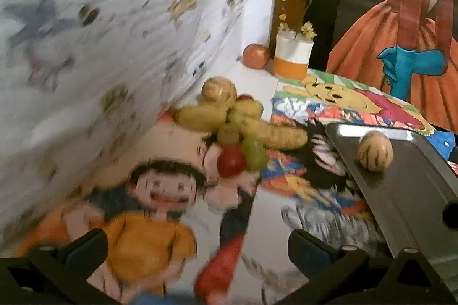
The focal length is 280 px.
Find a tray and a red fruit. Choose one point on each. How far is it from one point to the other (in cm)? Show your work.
Tray: at (408, 198), depth ≈ 26.9 cm
Red fruit: at (232, 162), depth ≈ 27.5 cm
Offset across the image ≈ 22.4 cm
Depth offset = 27.5 − 26.9 = 0.6 cm
Total distance = √(offset across the image² + depth offset²) = √(22.4² + 0.6²) = 22.4 cm
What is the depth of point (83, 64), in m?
0.172
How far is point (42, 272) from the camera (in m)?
0.071
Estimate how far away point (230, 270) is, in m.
0.192
